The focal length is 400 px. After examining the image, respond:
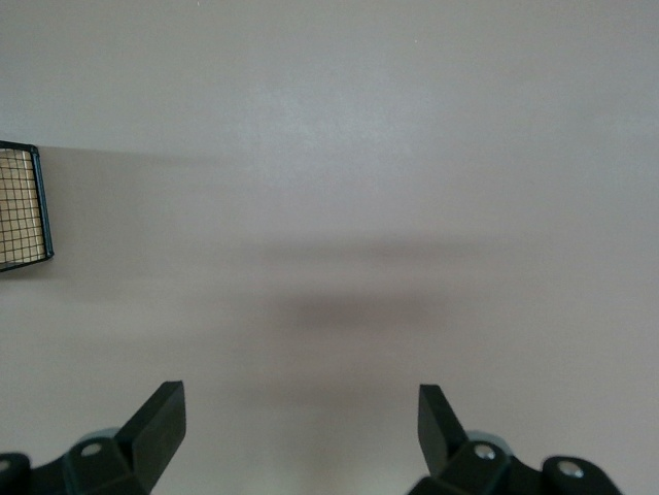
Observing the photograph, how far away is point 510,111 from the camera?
1.687ft

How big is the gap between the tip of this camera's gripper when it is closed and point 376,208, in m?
0.399

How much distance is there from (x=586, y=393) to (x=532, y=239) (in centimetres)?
24.7

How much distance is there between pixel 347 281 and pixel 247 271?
140 mm

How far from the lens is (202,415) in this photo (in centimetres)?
59.6

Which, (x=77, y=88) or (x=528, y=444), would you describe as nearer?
(x=77, y=88)

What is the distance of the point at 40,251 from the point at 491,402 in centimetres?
68.1

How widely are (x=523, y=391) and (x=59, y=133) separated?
2.443 feet

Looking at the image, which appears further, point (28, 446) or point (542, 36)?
point (28, 446)

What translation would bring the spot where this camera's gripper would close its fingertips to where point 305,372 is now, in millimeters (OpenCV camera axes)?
(-28, 121, 417)

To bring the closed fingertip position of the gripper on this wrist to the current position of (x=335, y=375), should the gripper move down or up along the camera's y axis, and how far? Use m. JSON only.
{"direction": "down", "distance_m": 0.125}

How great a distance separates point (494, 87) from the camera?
509 mm

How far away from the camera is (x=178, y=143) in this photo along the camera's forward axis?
530mm

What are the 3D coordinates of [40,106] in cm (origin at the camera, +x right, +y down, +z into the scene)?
(-38.8, -18.9, 52.5)

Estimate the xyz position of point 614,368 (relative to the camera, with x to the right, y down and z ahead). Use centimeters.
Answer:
(40.8, 17.3, 57.1)

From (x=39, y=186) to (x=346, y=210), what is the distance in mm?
420

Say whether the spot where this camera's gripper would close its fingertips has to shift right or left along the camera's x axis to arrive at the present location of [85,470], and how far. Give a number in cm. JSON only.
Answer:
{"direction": "left", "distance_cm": 5.0}

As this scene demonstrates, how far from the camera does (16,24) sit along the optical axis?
508mm

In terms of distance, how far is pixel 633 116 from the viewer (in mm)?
512

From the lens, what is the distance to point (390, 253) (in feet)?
1.802

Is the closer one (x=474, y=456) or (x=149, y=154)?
(x=474, y=456)

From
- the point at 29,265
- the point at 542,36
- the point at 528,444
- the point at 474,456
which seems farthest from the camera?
the point at 528,444

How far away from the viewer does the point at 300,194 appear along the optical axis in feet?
1.764

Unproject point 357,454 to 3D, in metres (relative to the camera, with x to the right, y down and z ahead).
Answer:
(0.039, 0.311, 0.601)

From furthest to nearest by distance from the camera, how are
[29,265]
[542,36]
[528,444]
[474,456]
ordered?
[528,444]
[29,265]
[542,36]
[474,456]

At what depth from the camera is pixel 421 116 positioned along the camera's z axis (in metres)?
0.517

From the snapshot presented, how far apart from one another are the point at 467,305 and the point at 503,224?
0.401ft
